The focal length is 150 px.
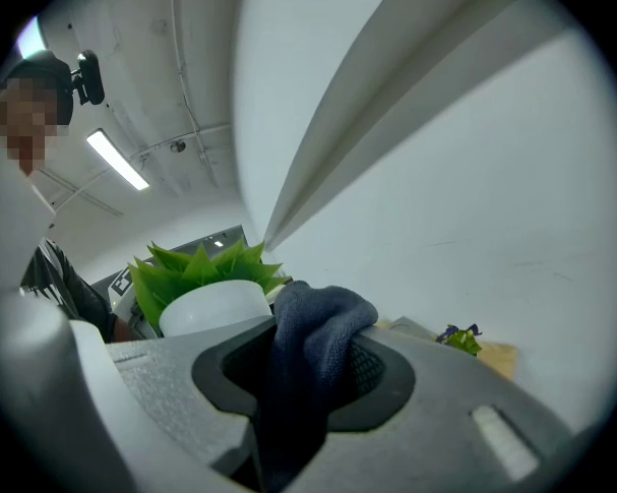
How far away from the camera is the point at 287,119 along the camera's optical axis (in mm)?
457

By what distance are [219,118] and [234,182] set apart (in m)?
1.70

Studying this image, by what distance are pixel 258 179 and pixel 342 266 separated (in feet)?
2.98

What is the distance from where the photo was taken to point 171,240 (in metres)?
2.58

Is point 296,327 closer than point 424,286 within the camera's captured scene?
Yes

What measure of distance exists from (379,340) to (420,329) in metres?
0.52

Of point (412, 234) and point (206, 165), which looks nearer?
point (412, 234)

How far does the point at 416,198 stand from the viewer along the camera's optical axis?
0.35 meters

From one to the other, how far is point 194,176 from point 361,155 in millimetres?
3367

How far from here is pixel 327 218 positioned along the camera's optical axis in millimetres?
791

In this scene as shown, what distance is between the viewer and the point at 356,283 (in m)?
0.76

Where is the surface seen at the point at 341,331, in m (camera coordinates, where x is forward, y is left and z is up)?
(0.082, -0.019, -0.049)

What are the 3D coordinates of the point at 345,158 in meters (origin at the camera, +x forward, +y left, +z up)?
(0.524, -0.139, 0.334)

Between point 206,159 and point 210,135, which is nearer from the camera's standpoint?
point 210,135

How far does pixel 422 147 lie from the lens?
28.2 cm

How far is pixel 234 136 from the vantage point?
1551 millimetres

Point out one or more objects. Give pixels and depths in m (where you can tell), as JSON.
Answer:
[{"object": "cloth", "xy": [307, 336], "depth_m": 0.088}, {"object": "white pot", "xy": [217, 306]}]

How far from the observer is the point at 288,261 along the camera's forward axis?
198.3 cm
